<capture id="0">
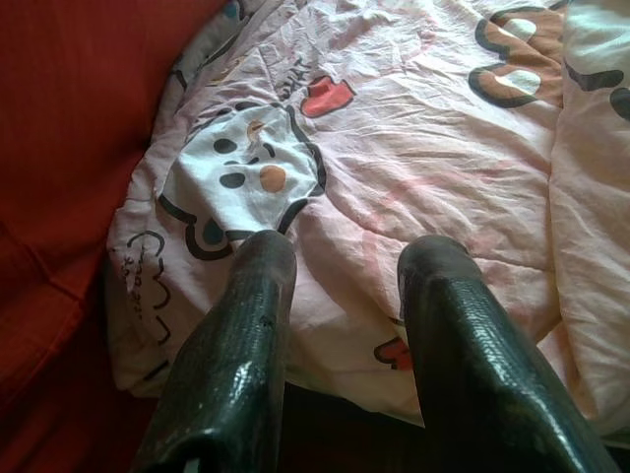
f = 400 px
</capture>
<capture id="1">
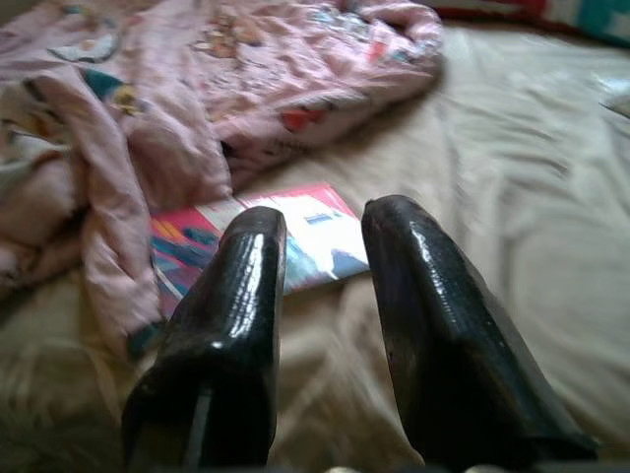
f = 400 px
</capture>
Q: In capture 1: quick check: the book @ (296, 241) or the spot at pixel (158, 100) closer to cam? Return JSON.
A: {"estimate": "book @ (296, 241)"}
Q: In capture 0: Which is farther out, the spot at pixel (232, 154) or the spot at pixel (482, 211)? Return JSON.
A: {"estimate": "spot at pixel (232, 154)"}
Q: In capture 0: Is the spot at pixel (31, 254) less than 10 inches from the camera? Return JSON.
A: {"estimate": false}
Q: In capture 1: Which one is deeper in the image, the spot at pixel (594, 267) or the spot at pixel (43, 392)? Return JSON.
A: {"estimate": "spot at pixel (594, 267)"}
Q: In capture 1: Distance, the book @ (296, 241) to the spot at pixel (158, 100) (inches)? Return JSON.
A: {"estimate_in": 9.2}
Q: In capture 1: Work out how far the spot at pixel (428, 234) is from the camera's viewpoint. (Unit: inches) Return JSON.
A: {"estimate_in": 2.9}
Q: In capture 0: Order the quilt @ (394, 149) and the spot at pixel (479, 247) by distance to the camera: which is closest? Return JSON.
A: {"estimate": "spot at pixel (479, 247)"}
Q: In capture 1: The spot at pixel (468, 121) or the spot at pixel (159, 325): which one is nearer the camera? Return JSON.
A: {"estimate": "spot at pixel (159, 325)"}
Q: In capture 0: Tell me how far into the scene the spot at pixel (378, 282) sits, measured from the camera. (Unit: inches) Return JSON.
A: {"estimate_in": 11.2}
